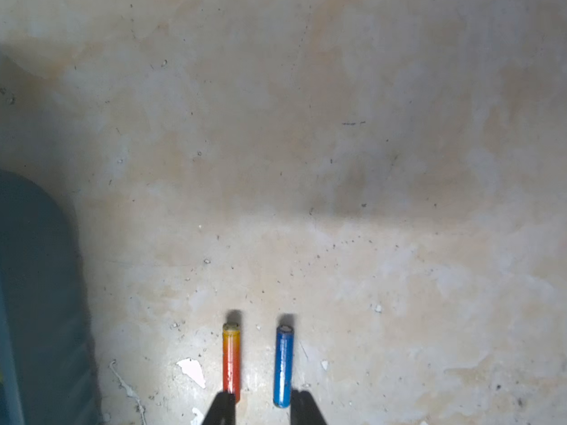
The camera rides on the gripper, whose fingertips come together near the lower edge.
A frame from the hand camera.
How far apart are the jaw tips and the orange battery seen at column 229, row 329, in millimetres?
73 mm.
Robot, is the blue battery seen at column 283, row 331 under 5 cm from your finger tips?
No.
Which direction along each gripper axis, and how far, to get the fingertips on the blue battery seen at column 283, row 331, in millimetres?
19 mm right, 30 mm down, 66 mm forward.
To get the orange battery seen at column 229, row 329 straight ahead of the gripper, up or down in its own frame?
Down.
